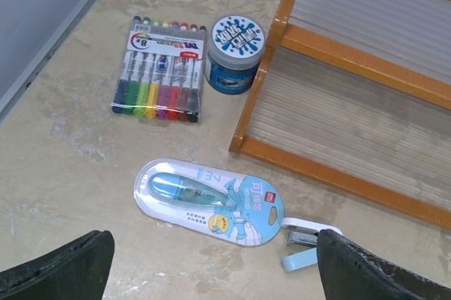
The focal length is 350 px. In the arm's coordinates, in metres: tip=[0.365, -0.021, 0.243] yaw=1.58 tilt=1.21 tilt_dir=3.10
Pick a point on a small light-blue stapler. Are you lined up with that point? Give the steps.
Small light-blue stapler: at (300, 260)
Going straight down, the gripper lands at: (191, 283)
Offset right in the picture ≈ 0.110 m
Offset up in the picture ≈ 0.022 m
Picture right, in the arm's axes = (cos(yaw), sin(yaw)) = (cos(1.58), sin(1.58)) = (-0.009, 1.000)
Picture up, in the arm's axes = (-sin(yaw), cos(yaw)) = (-1.000, -0.009)
Move = offset right · picture right + offset up · picture up = 0.110 · (-0.009, 1.000) + 0.022 · (-1.000, -0.009) = (-0.023, 0.110) m
Goal = tip + move = (0.365, -0.021) + (-0.023, 0.110) = (0.342, 0.089) m
Length of the move = √((-0.023)² + 0.110²) = 0.112 m
Lined up (within 0.02 m)? 0.112 ≥ 0.02, so no
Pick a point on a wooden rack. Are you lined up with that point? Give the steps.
Wooden rack: at (400, 88)
Going straight down, the gripper lands at: (191, 283)
Offset right in the picture ≈ 0.158 m
Offset up in the picture ≈ 0.144 m
Picture right, in the arm's axes = (cos(yaw), sin(yaw)) = (cos(1.58), sin(1.58)) = (-0.009, 1.000)
Picture up, in the arm's axes = (-sin(yaw), cos(yaw)) = (-1.000, -0.009)
Move = offset right · picture right + offset up · picture up = 0.158 · (-0.009, 1.000) + 0.144 · (-1.000, -0.009) = (-0.145, 0.157) m
Goal = tip + move = (0.365, -0.021) + (-0.145, 0.157) = (0.220, 0.136) m
Length of the move = √((-0.145)² + 0.157²) = 0.214 m
Lined up (within 0.02 m)? 0.214 ≥ 0.02, so no
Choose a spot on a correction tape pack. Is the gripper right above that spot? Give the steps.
Correction tape pack: at (207, 201)
Going straight down, the gripper lands at: (191, 283)
Offset right in the picture ≈ 0.013 m
Offset up in the picture ≈ 0.083 m
Picture right, in the arm's axes = (cos(yaw), sin(yaw)) = (cos(1.58), sin(1.58)) = (-0.009, 1.000)
Picture up, in the arm's axes = (-sin(yaw), cos(yaw)) = (-1.000, -0.009)
Move = offset right · picture right + offset up · picture up = 0.013 · (-0.009, 1.000) + 0.083 · (-1.000, -0.009) = (-0.083, 0.012) m
Goal = tip + move = (0.365, -0.021) + (-0.083, 0.012) = (0.282, -0.009) m
Length of the move = √((-0.083)² + 0.012²) = 0.084 m
Lined up (within 0.02 m)? 0.084 ≥ 0.02, so no
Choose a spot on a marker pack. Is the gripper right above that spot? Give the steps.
Marker pack: at (157, 70)
Going straight down, the gripper lands at: (191, 283)
Offset right in the picture ≈ -0.053 m
Offset up in the picture ≈ 0.246 m
Picture right, in the arm's axes = (cos(yaw), sin(yaw)) = (cos(1.58), sin(1.58)) = (-0.009, 1.000)
Picture up, in the arm's axes = (-sin(yaw), cos(yaw)) = (-1.000, -0.009)
Move = offset right · picture right + offset up · picture up = -0.053 · (-0.009, 1.000) + 0.246 · (-1.000, -0.009) = (-0.246, -0.055) m
Goal = tip + move = (0.365, -0.021) + (-0.246, -0.055) = (0.119, -0.076) m
Length of the move = √((-0.246)² + (-0.055)²) = 0.252 m
Lined up (within 0.02 m)? 0.252 ≥ 0.02, so no
